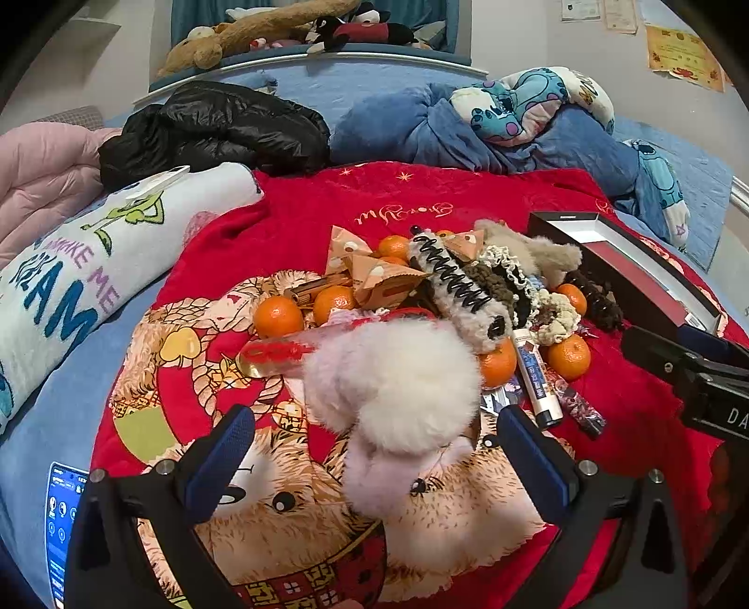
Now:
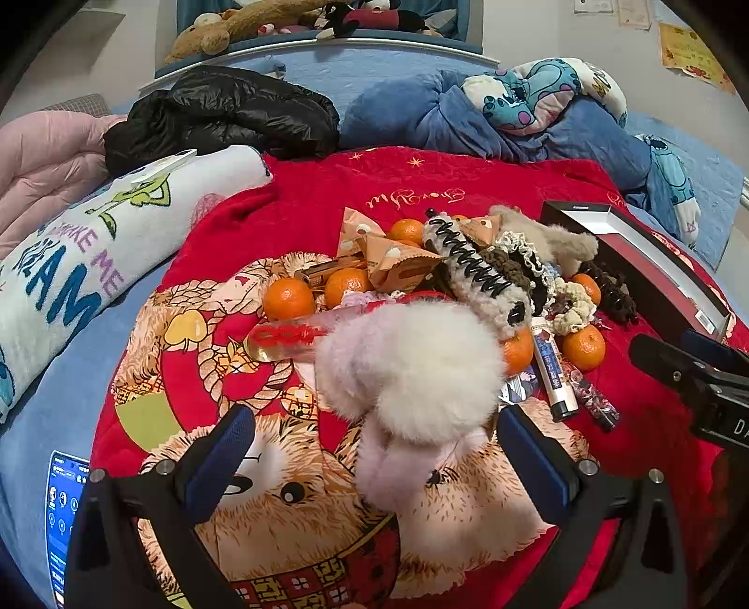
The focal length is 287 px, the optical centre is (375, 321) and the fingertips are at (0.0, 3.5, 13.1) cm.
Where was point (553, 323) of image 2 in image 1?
[538, 334]
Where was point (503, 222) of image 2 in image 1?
[487, 236]
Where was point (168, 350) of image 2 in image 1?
[164, 366]
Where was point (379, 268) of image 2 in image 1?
[363, 287]
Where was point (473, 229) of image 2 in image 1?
[457, 245]
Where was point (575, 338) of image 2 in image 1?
[559, 348]
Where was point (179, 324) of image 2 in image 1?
[173, 341]
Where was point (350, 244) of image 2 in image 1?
[338, 262]
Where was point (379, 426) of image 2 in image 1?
[363, 438]
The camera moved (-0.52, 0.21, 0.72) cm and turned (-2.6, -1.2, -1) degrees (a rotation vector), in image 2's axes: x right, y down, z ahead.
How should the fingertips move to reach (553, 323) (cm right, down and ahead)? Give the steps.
Same point in image 1: (538, 334)
Lens distortion: too large to triangulate
Depth ≈ 19.4 cm
Right of the camera ≈ 14.0 cm
Down from the camera ≈ 0.1 cm
From the fingertips = (right, down, depth) − fingertips = (14.0, 0.1, 19.4) − (0.0, 3.5, 13.1) = (14.0, -3.4, 6.3) cm
Between the fingers? no
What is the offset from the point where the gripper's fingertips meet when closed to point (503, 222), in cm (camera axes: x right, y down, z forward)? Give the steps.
Same point in image 1: (487, 236)
Lens distortion: too large to triangulate
Depth ≈ 23.0 cm
Right of the camera ≈ 11.6 cm
Down from the camera ≈ -8.9 cm
From the fingertips = (right, down, depth) − fingertips = (11.6, -8.9, 23.0) − (0.0, 3.5, 13.1) = (11.6, -12.4, 9.9) cm
Between the fingers? no
